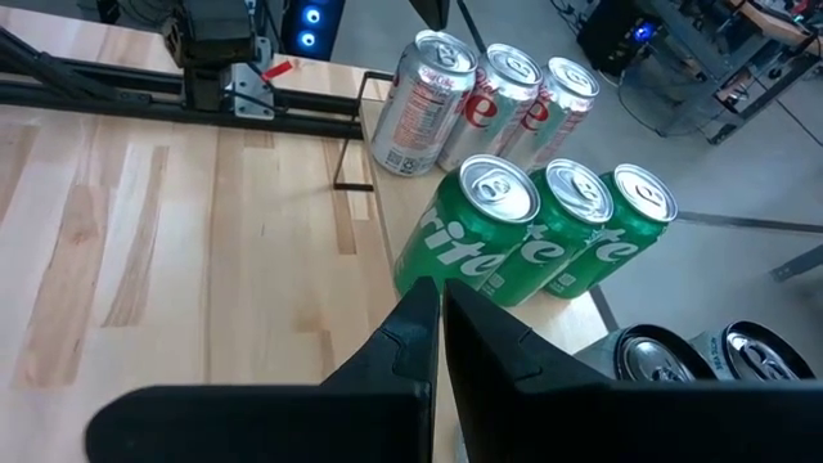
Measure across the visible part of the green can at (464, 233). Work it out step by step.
Physical size ≈ 5.8 cm
Opposite edges: (425, 211), (504, 257)
Size in pixels = √((504 − 425)² + (257 − 211)²) = 91 px
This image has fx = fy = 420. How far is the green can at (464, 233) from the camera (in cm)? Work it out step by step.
Depth = focal length × physical size / size in pixels = 420 × 5.8 / 91 = 26.8 cm
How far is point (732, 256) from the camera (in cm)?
224.0
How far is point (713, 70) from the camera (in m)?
2.55
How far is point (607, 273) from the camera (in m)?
0.34
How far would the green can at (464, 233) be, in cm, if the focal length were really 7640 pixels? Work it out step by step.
Depth = focal length × physical size / size in pixels = 7640 × 5.8 / 91 = 486.9 cm
